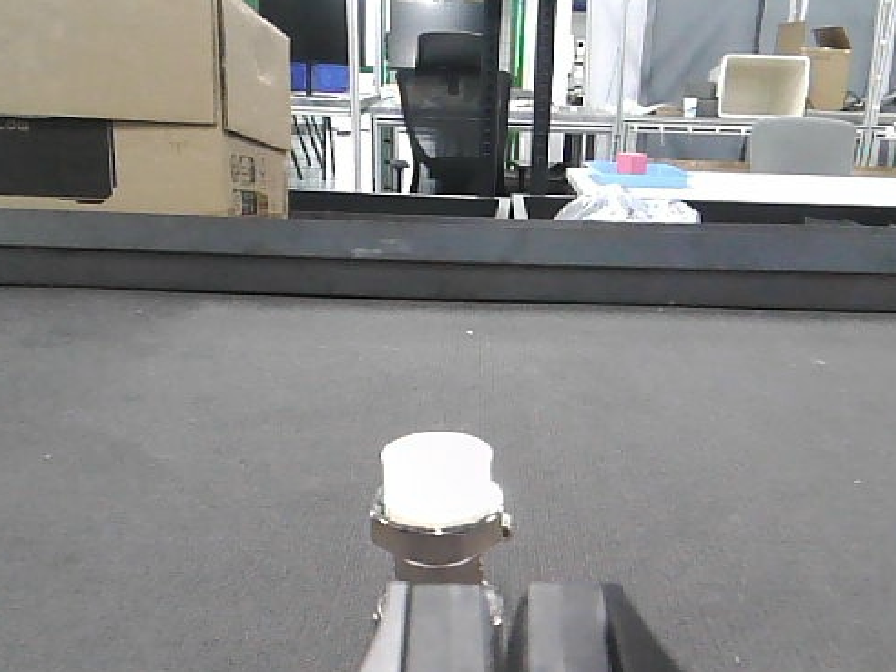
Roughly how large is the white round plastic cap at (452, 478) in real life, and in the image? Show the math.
Real span ≈ 3.9 cm
Edge pixels: (382, 482), (491, 477)
Span in pixels = √((491 - 382)² + (482 - 477)²) = 109 px
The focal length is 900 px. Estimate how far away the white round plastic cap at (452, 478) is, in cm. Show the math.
Distance = focal length × real span / span in pixels = 900 × 3.9 / 109 = 32.2 cm
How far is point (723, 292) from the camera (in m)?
0.971
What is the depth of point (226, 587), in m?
0.415
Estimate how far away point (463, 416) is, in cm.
61.9
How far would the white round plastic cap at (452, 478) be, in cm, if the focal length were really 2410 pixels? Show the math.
Distance = focal length × real span / span in pixels = 2410 × 3.9 / 109 = 86.2 cm
